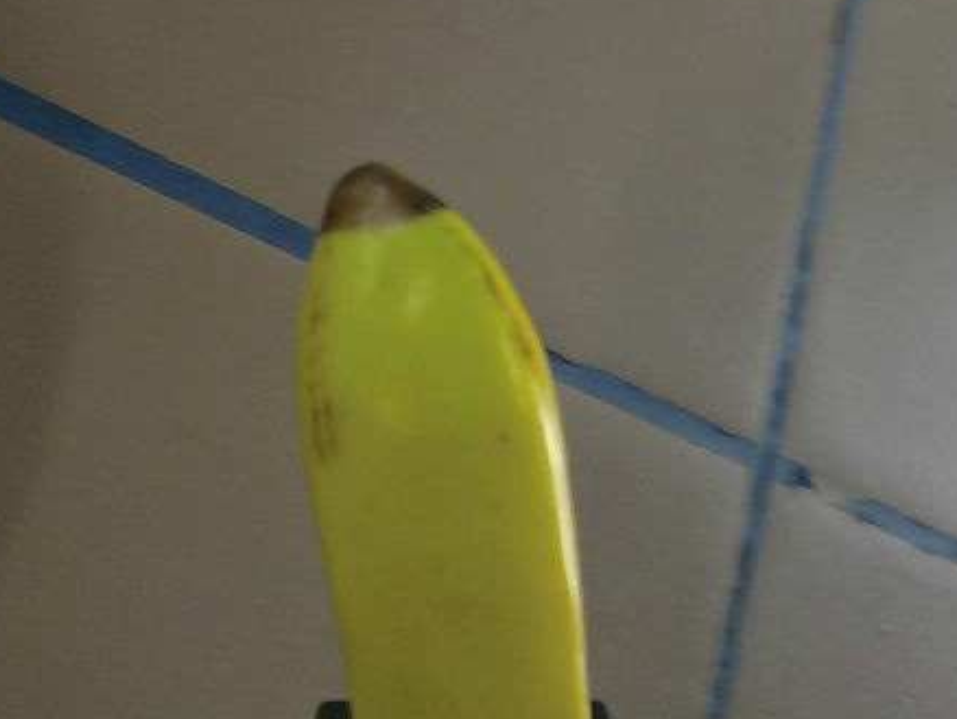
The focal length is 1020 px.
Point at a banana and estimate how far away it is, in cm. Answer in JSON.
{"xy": [427, 396], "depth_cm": 12.9}
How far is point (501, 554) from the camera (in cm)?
12.9
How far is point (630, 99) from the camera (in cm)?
34.7
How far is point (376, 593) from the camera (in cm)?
13.3
